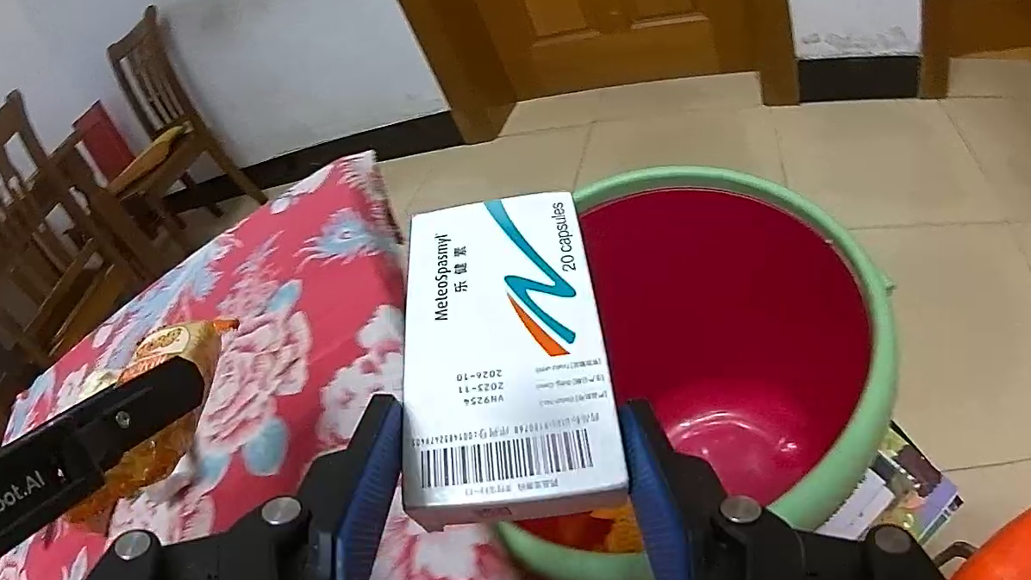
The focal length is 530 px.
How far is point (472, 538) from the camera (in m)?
0.19
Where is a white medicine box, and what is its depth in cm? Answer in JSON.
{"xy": [509, 341], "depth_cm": 12.7}
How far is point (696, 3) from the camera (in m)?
1.27
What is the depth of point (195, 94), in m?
1.73
